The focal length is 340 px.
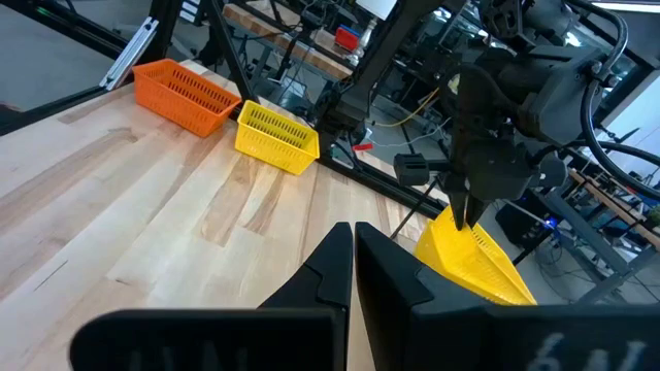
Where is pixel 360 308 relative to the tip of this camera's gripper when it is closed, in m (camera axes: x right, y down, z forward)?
(0.031, 0.140, 0.323)

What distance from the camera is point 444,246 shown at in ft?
1.47

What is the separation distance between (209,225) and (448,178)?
0.29 meters

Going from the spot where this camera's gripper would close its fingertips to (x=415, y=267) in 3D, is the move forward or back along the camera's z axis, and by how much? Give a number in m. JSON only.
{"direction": "back", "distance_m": 0.036}

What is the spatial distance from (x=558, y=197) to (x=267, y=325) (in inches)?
159.40

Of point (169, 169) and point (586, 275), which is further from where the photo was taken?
point (586, 275)

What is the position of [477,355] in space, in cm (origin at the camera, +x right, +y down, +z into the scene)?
(1.7, 2.0, 3.9)

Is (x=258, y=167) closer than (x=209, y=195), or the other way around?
(x=209, y=195)

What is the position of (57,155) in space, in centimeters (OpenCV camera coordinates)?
(-31.2, -3.5, 38.4)

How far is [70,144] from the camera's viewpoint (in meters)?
0.41

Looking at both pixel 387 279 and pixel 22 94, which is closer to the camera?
pixel 387 279

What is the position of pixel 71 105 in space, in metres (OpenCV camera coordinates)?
(-0.355, -0.110, 0.462)

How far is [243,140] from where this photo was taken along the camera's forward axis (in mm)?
570

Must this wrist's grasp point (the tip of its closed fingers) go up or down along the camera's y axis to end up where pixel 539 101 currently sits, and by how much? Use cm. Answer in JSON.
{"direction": "up", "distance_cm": 8.5}

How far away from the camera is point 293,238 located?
0.48 metres

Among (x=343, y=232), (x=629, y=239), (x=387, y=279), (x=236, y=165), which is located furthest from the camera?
(x=629, y=239)

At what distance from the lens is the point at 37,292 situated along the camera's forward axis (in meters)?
0.27

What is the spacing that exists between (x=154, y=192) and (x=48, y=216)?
11.0 centimetres

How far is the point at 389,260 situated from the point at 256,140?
1.708 feet

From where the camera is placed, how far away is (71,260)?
11.84 inches

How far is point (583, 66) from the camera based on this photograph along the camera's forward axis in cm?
25.6

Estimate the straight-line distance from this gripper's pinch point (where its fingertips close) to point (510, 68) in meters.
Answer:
0.27

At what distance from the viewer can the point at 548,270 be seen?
3.02 m

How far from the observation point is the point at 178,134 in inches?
21.14

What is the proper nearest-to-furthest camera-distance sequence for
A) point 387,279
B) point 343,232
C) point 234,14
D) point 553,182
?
point 387,279 < point 343,232 < point 553,182 < point 234,14

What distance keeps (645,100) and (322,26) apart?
11.801 ft

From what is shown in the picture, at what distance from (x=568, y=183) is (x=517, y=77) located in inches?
153.52
